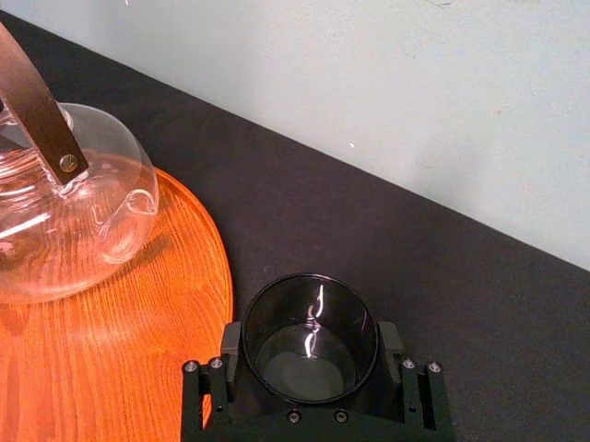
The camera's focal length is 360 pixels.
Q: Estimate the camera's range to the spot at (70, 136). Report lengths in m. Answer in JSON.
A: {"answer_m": 0.186}
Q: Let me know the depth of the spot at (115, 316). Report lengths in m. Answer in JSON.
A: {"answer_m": 0.235}
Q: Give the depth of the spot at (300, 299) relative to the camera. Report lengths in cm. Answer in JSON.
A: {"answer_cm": 19.6}
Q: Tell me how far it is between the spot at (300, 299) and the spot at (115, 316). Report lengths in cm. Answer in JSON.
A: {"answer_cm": 12.7}
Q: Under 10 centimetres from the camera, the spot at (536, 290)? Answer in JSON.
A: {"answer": false}
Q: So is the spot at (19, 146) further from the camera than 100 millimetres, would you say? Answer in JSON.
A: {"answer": true}
